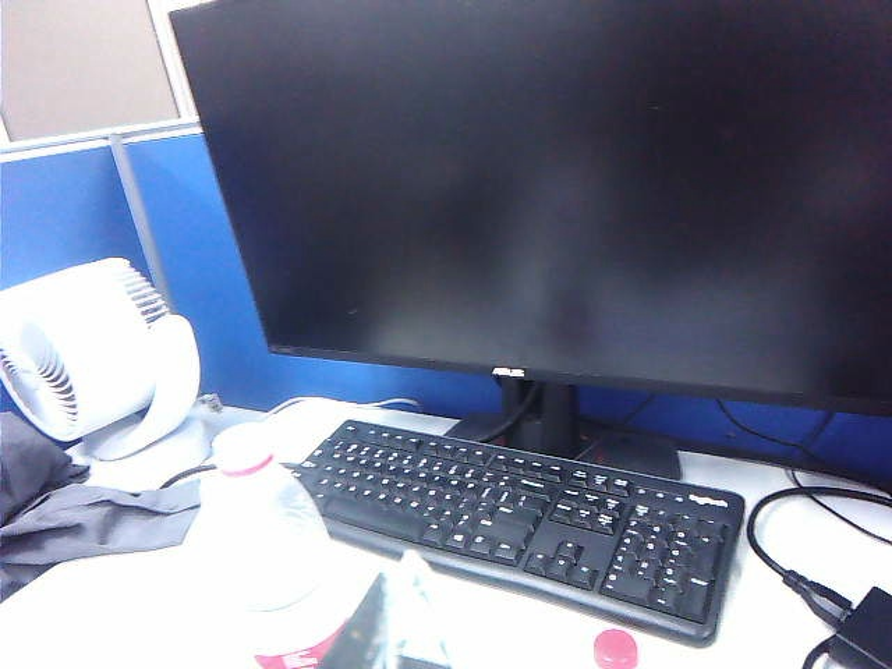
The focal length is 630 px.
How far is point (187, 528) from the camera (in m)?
0.655
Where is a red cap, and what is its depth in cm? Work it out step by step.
Pixel: (615, 644)
Opposite edges: (594, 648), (636, 648)
Size in the image = 636 - 594 = 42 px
Physical size: about 2.9 cm
Distance from the camera = focal length * physical size / size in the image = 630 * 2.9 / 42 = 43.5 cm
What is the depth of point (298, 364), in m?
0.934
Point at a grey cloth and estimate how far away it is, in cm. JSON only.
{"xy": [73, 521], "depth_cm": 63.4}
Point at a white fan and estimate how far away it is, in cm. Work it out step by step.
Pixel: (94, 347)
Opposite edges: (68, 268), (128, 455)
Size in the image = sqrt((128 - 68)^2 + (455 - 268)^2) = 196 px
Physical size: about 24.4 cm
Distance from the camera = focal length * physical size / size in the image = 630 * 24.4 / 196 = 78.4 cm
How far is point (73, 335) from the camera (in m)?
0.712
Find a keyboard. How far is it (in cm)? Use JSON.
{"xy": [627, 547], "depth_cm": 52.0}
